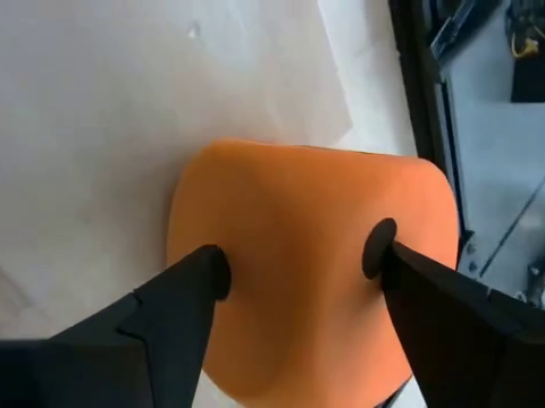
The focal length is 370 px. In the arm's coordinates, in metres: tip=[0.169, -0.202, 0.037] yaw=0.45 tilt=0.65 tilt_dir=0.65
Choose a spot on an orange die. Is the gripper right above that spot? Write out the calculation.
Orange die: pixel (296, 204)
Where the gripper would land: (308, 265)
Gap right in the image ≈ -0.011 m
Gap up in the image ≈ 0.022 m
Image right, in the arm's axes = (cos(yaw), sin(yaw)) = (cos(0.45), sin(0.45)) = (0.900, 0.435)
Image up, in the arm's axes = (-sin(yaw), cos(yaw)) = (-0.435, 0.900)
Move = gap right × image right + gap up × image up = -0.011 × (0.900, 0.435) + 0.022 × (-0.435, 0.900) = (-0.019, 0.015) m
New position = tip + move = (0.169, -0.202) + (-0.019, 0.015) = (0.150, -0.187) m
Distance to move = √((-0.019)² + 0.015²) = 0.024 m
Lined up (within 0.02 m)? 0.024 ≥ 0.02, so no
